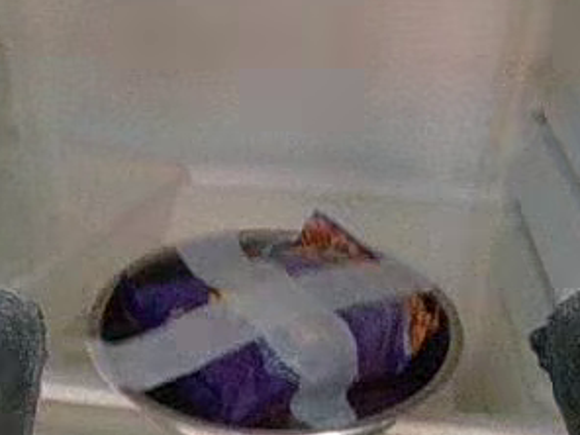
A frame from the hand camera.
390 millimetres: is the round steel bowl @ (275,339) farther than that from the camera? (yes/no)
No.
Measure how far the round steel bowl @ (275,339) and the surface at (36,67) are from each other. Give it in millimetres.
280 millimetres.
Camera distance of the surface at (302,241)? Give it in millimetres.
382 millimetres.
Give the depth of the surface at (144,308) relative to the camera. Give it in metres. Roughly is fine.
0.34 metres.
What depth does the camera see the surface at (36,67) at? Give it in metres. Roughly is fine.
0.50 metres.
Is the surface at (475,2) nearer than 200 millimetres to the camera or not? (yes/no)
No.
